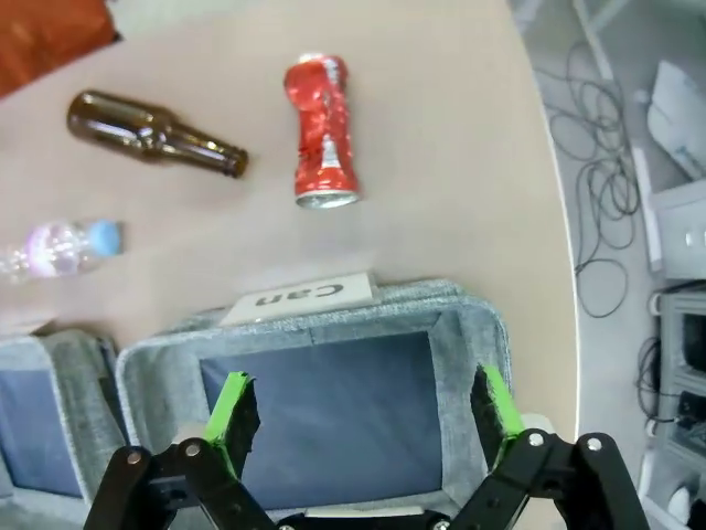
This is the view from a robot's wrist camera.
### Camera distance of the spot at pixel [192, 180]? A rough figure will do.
13 inches.

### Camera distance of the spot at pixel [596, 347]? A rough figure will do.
47 inches.

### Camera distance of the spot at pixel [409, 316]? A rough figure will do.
13 inches.

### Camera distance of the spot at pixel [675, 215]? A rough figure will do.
42 inches.

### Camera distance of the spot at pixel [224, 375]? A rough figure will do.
13 inches.

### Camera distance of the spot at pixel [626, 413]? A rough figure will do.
46 inches.

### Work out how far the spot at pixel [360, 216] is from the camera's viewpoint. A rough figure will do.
13 inches.

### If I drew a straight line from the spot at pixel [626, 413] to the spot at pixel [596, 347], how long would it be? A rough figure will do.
12 inches.

